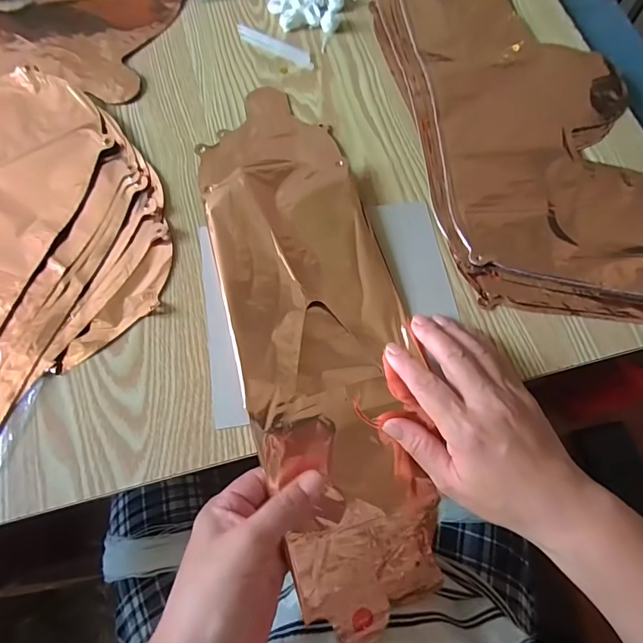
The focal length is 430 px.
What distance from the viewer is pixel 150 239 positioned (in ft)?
1.148

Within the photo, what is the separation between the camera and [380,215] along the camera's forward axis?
36.4 cm

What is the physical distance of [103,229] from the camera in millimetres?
350

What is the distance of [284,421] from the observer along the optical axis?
0.966 feet

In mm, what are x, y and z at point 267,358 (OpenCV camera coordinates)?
(-39, 26, 307)

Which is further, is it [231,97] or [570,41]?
[570,41]

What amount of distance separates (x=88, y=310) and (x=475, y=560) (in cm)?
42.2

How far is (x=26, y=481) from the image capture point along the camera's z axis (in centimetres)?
28.2

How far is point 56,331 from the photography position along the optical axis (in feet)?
1.038

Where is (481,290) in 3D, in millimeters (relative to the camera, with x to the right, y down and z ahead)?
(128, -25, 345)

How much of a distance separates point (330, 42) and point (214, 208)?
23.5cm

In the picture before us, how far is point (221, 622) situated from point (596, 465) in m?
0.594

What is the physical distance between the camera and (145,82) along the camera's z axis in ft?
1.353

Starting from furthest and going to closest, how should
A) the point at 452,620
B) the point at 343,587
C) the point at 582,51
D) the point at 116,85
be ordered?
the point at 582,51 → the point at 116,85 → the point at 452,620 → the point at 343,587

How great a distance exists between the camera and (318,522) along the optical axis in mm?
291

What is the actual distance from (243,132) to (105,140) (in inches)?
4.67

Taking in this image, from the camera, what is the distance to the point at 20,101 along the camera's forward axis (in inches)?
15.25

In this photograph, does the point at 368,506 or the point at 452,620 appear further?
the point at 452,620

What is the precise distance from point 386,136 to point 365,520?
32.6 centimetres

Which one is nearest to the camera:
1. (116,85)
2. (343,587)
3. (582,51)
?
(343,587)

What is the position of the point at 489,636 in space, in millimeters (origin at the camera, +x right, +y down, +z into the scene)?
(126, 237, 325)

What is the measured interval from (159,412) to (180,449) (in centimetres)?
3.0

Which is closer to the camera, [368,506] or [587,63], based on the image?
[368,506]
